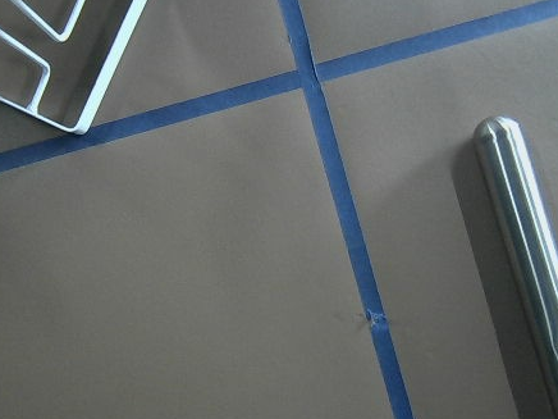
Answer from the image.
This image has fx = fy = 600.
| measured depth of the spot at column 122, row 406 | 314 millimetres |
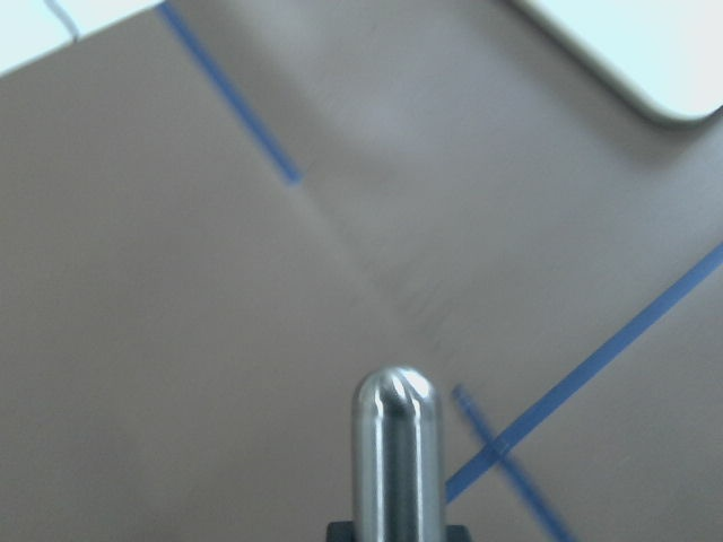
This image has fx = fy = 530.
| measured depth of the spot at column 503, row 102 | 357 millimetres |
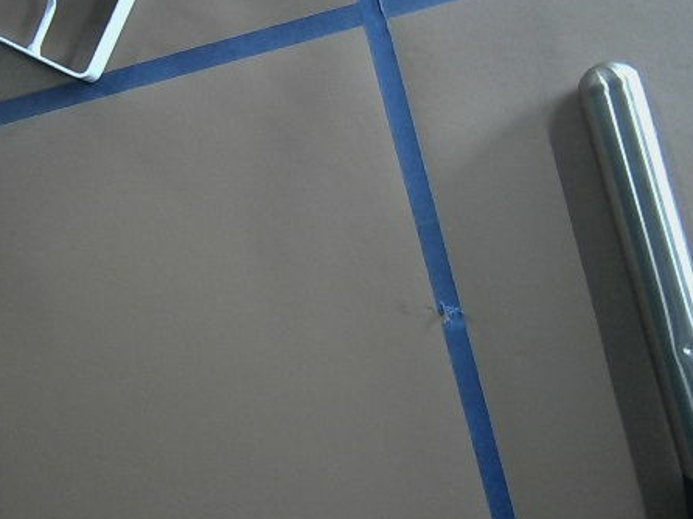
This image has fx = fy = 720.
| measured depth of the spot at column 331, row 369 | 315 millimetres |
